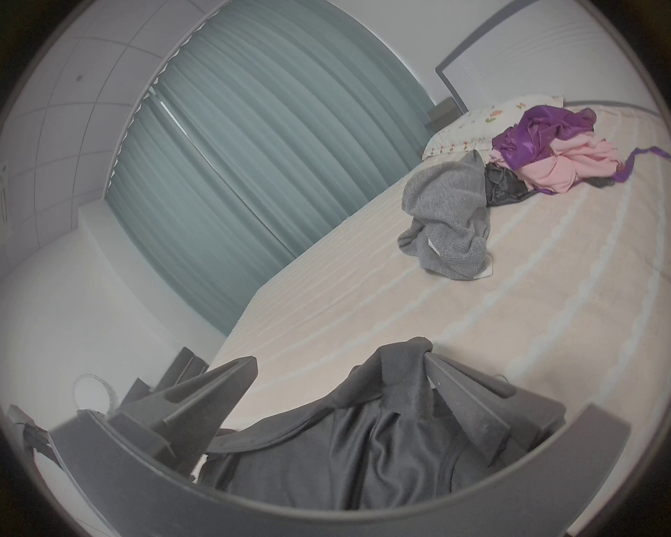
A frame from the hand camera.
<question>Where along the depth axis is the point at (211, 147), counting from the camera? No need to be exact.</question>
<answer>1.2 meters</answer>
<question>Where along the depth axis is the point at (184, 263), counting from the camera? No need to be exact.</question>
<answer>1.7 meters</answer>
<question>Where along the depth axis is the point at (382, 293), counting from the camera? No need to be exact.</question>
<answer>0.3 meters</answer>
